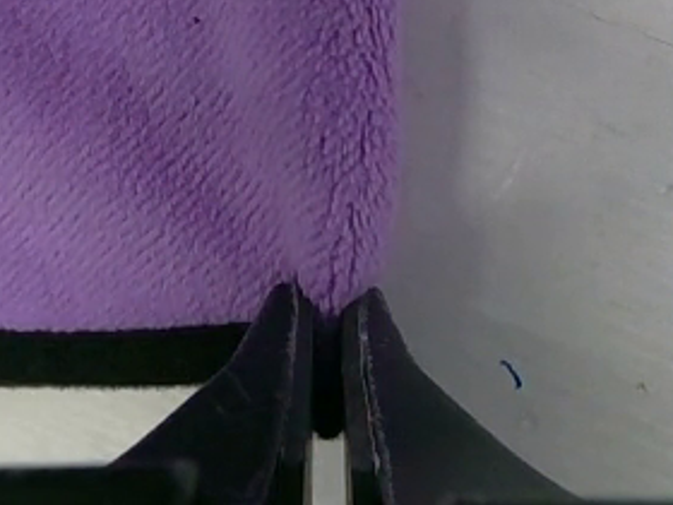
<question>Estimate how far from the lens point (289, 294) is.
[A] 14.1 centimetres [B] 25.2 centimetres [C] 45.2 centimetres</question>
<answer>A</answer>
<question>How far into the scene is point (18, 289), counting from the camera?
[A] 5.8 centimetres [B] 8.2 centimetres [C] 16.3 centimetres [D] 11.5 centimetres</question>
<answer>C</answer>
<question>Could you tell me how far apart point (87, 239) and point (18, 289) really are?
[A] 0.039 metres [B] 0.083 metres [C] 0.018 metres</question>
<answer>C</answer>
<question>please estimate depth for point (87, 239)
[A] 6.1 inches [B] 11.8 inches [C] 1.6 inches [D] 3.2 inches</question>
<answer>A</answer>
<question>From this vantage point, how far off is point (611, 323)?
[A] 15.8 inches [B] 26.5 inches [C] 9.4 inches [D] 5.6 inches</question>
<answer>D</answer>
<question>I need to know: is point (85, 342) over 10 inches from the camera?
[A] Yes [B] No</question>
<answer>B</answer>
